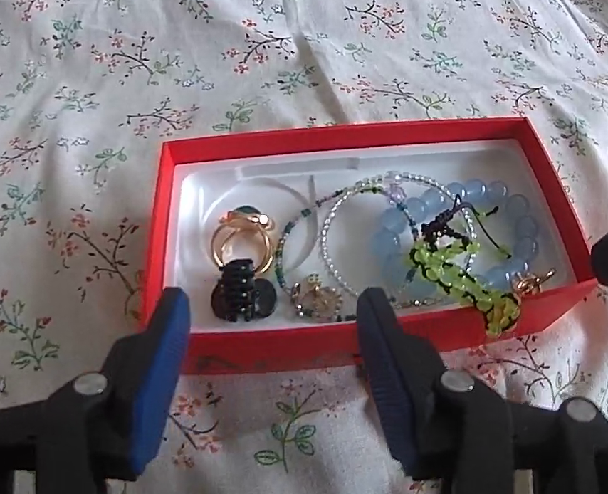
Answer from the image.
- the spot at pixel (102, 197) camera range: 9.2 inches
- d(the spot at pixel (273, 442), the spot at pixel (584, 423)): 5.3 inches
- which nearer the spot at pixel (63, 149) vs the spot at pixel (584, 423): The spot at pixel (584, 423)
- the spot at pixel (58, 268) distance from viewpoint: 8.0 inches
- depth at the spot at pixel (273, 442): 6.8 inches
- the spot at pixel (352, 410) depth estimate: 7.1 inches
